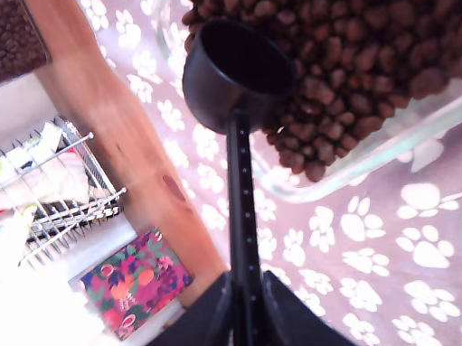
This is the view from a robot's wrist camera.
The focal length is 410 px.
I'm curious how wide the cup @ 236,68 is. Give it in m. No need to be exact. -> About 0.04m across.
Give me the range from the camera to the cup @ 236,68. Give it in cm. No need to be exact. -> Approximately 17cm.
